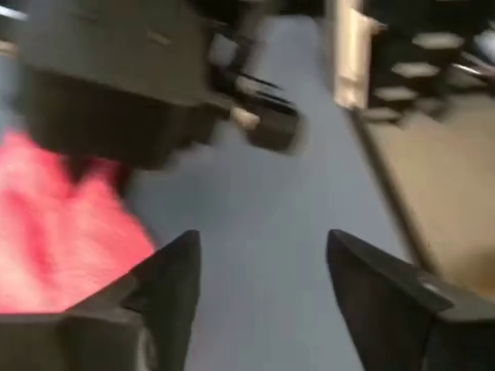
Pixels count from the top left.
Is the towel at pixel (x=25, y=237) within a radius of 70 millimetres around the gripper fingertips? No.
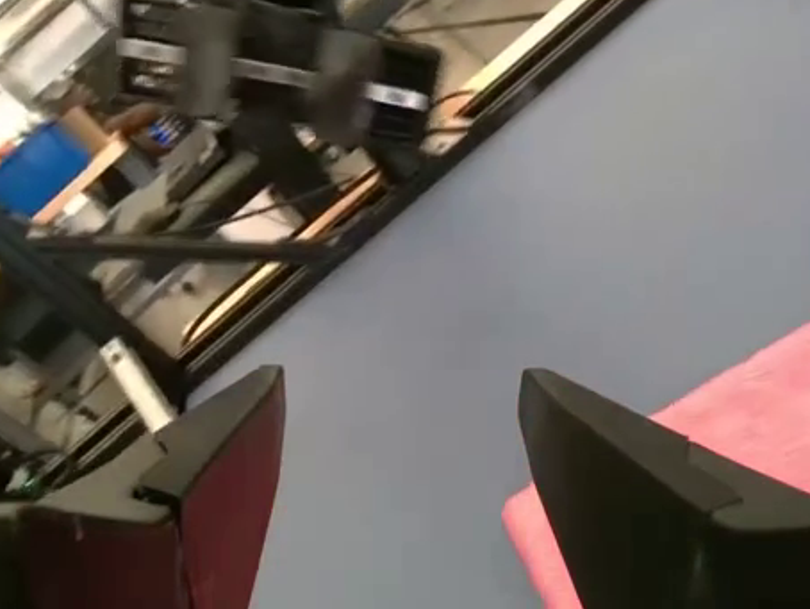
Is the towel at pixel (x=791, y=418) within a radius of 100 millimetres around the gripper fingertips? No.
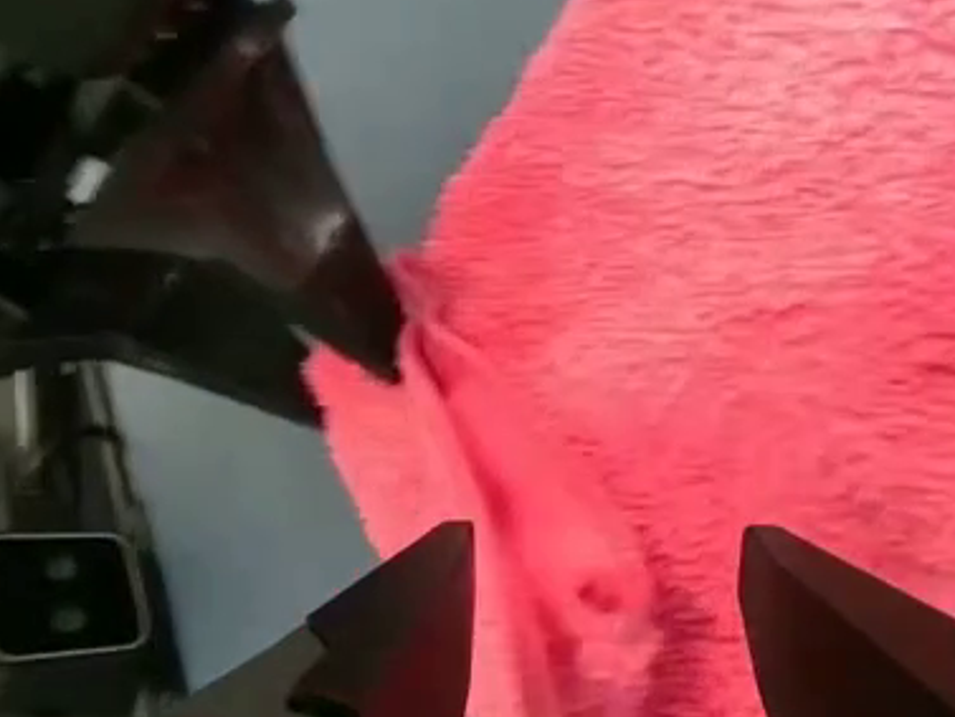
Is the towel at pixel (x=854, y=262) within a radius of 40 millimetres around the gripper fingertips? No.
